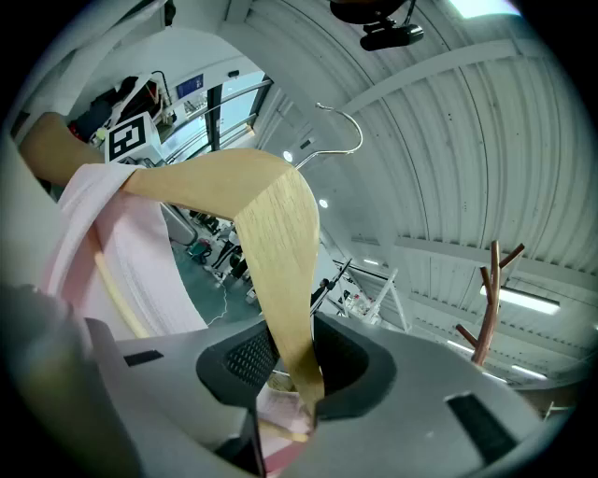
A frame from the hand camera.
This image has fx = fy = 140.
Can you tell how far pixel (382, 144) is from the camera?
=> I'd say 135 centimetres.
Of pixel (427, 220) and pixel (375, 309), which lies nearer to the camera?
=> Pixel (375, 309).
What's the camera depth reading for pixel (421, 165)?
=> I'd estimate 119 centimetres.
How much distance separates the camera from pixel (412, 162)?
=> Close to 125 centimetres.
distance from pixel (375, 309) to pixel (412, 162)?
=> About 164 centimetres, straight-line.
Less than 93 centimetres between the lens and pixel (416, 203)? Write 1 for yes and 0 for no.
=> 0
